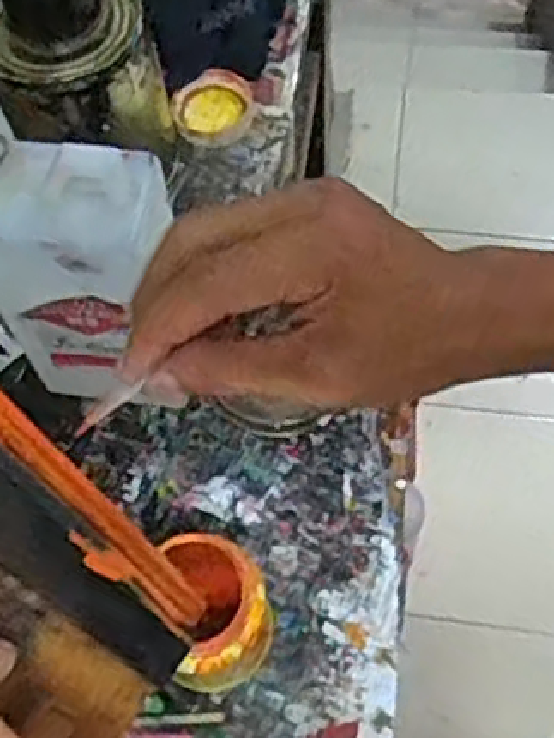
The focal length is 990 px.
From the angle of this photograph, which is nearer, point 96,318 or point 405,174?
point 96,318

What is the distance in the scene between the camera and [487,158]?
1.637 metres

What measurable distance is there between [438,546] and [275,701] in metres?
0.853

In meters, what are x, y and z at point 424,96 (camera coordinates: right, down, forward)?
(0.256, -0.472, 1.685)

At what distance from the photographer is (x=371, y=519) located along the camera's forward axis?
59.6 cm

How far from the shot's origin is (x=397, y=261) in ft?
1.089

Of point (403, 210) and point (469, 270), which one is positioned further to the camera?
point (403, 210)

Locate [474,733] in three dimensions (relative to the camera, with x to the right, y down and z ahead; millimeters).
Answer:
(255, 470, 1330)

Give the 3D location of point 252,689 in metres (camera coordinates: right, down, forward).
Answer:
(-0.014, 0.175, 0.560)

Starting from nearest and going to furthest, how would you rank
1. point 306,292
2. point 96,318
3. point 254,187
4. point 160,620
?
point 306,292
point 160,620
point 96,318
point 254,187

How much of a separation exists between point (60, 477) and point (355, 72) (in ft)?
4.867

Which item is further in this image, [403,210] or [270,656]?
[403,210]

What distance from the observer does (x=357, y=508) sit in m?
0.599

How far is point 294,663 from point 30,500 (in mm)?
263

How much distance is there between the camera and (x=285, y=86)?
746 mm

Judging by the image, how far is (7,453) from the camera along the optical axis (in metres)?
0.335

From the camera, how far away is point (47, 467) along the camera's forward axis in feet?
1.172

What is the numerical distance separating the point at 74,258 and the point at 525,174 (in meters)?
1.286

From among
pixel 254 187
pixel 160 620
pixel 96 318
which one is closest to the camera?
pixel 160 620

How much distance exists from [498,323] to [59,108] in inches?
13.68

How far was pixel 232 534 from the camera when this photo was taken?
1.963ft

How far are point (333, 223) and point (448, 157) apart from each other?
1.388 metres

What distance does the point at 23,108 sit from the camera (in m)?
0.604
